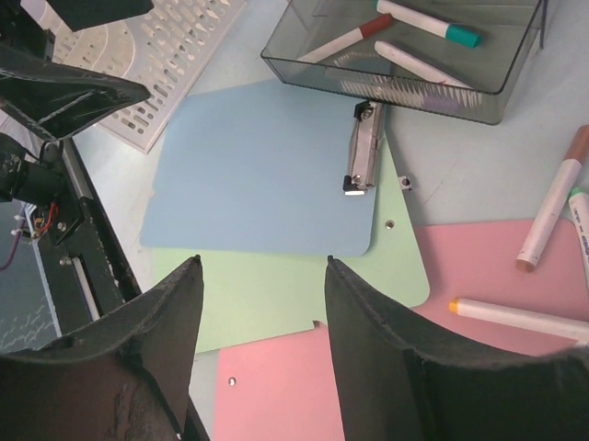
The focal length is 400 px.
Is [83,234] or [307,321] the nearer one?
[307,321]

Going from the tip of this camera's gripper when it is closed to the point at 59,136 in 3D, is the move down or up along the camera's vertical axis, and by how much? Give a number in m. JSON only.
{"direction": "up", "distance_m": 0.080}

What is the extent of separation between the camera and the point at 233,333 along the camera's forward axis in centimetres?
40.1

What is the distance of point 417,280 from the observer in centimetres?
33.0

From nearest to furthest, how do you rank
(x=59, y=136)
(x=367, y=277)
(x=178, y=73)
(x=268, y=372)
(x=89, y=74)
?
1. (x=89, y=74)
2. (x=59, y=136)
3. (x=367, y=277)
4. (x=268, y=372)
5. (x=178, y=73)

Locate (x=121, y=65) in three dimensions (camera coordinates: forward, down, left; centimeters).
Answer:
(50.0, -20.2, 22.5)

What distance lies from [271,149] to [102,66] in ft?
0.828

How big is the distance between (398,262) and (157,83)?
396mm

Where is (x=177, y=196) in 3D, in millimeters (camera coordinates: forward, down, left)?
(497, -31, 150)

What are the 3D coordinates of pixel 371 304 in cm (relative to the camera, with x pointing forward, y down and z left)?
(9.9, 2.1, -1.9)

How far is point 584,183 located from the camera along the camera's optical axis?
0.311 metres

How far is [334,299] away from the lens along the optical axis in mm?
128

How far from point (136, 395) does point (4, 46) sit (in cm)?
26.1

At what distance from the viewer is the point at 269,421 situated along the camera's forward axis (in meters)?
0.361

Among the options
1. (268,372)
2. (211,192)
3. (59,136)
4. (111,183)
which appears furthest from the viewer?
(111,183)

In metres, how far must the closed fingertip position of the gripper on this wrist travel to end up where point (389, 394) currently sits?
0.082

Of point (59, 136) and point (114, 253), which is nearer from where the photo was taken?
point (59, 136)

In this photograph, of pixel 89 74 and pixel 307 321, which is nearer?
pixel 89 74

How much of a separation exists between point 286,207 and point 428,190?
13.7 centimetres

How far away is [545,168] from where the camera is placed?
326mm

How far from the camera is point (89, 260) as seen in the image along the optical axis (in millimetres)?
544

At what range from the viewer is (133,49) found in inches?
19.58

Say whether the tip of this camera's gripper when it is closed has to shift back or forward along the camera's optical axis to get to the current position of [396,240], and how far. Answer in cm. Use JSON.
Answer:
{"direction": "forward", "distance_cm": 19.9}

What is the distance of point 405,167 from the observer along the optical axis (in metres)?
0.378

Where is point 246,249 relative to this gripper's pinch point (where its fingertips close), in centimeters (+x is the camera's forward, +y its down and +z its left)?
(27.3, 1.4, 4.0)

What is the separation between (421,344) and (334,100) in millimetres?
384

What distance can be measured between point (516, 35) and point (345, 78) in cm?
15.0
